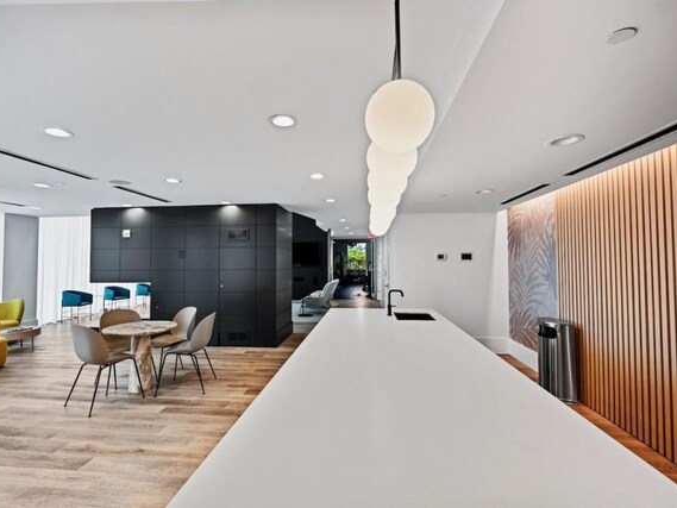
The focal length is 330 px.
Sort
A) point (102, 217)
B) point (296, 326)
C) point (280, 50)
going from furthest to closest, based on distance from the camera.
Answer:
point (296, 326) > point (102, 217) > point (280, 50)

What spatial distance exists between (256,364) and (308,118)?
3767 millimetres

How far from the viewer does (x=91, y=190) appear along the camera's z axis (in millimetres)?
4739

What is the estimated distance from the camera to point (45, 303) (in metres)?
8.00

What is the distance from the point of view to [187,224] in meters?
6.15

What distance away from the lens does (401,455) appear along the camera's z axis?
0.93 metres

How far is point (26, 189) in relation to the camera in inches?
184

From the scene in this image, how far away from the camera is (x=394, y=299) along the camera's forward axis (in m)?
6.83

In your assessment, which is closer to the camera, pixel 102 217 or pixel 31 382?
pixel 31 382

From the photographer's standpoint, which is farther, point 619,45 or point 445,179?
point 445,179

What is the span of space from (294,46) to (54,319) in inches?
392

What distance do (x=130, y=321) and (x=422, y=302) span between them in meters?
4.53

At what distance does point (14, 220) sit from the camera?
723 cm

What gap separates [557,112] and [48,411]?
497 centimetres

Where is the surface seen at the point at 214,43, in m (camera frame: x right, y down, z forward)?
(-0.57, -0.96, 1.50)

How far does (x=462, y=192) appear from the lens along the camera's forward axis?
161 inches

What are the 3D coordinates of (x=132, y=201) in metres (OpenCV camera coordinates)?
(-3.57, -0.91, 5.65)

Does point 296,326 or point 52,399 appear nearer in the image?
point 52,399

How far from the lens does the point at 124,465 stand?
93.1 inches

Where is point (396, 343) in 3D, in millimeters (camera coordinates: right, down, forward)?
(396, 609, 2273)

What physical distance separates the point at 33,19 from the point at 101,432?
3.05m

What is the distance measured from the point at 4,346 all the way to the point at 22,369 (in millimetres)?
468

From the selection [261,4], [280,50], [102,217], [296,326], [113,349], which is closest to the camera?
[261,4]
